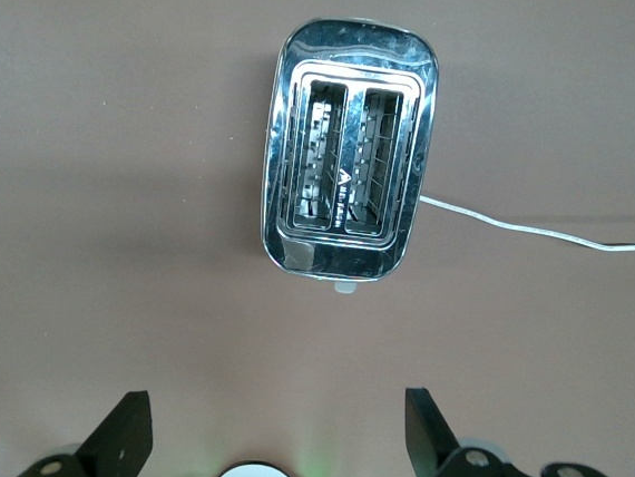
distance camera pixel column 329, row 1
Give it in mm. Maybe 539 millimetres.
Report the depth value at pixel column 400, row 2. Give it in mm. 541 millimetres from the camera.
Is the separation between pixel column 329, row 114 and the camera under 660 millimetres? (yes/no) yes
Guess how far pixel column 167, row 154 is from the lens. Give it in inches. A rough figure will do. Approximately 23 inches.
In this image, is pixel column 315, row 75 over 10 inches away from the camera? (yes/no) yes
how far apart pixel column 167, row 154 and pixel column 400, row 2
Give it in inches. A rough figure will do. My estimate is 14 inches.
